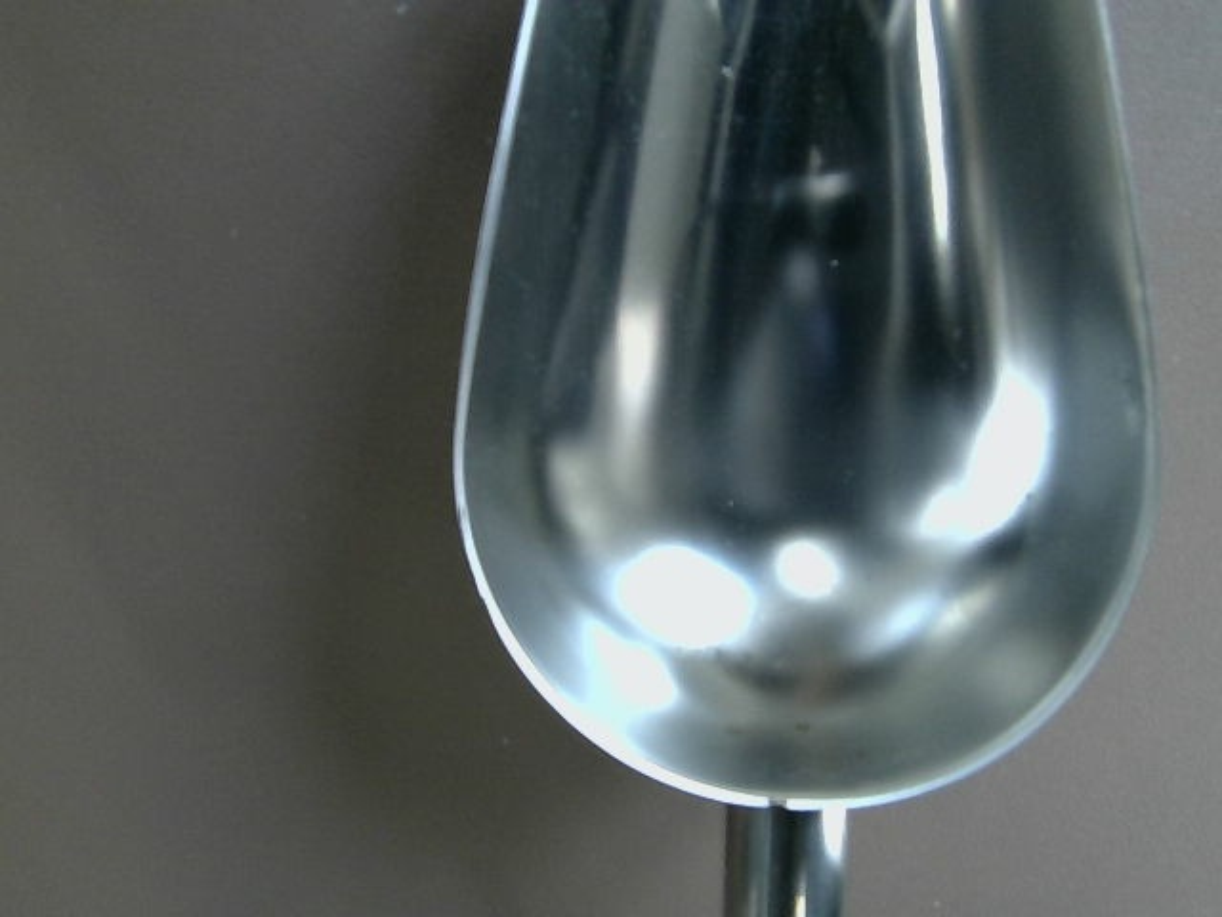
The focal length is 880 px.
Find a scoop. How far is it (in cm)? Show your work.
Location: (804, 467)
Edges: (457, 458), (1154, 458)
Size in pixels = 1154 - 457 = 697 px
True size ~ 11.1 cm
Distance from the camera = focal length * true size / size in pixels = 880 * 11.1 / 697 = 14.0 cm
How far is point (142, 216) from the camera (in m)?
0.153
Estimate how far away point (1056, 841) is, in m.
0.187
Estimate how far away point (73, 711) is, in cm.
17.5
